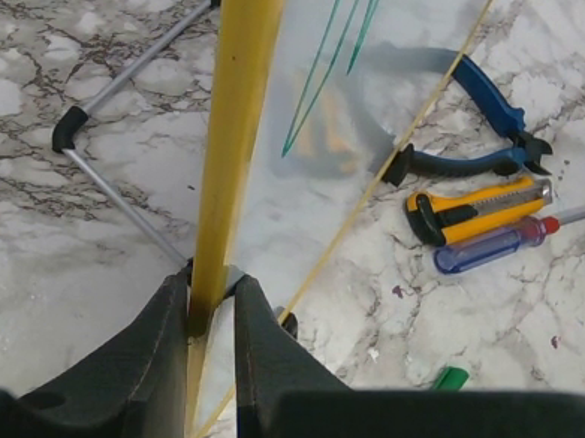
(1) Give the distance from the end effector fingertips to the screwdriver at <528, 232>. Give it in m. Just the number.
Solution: 0.355
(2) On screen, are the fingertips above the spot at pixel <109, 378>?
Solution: yes
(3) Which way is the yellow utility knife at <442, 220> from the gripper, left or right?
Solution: right
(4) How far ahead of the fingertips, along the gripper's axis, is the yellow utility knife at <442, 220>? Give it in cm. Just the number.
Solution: 16.7
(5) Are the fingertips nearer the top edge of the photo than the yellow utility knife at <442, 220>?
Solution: no
